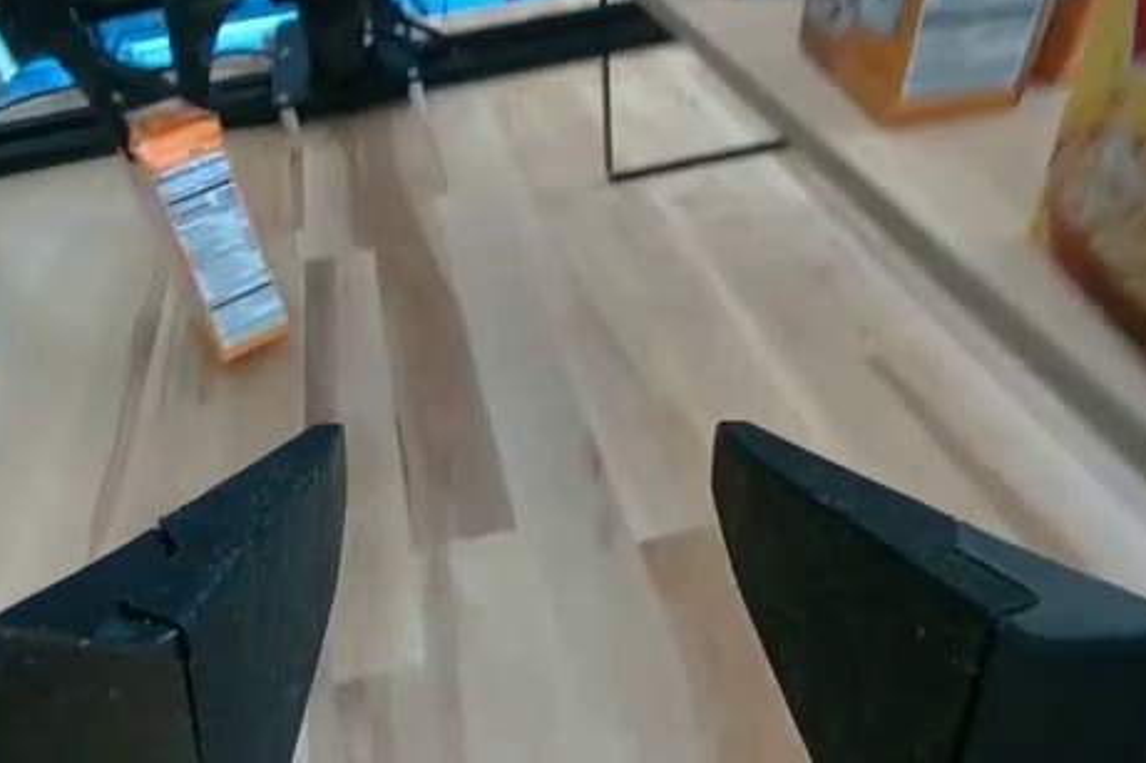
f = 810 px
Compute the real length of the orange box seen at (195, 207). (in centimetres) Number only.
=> 12.8
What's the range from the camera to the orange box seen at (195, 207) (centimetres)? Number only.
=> 38.1
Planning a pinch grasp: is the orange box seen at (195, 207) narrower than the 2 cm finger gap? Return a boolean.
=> False
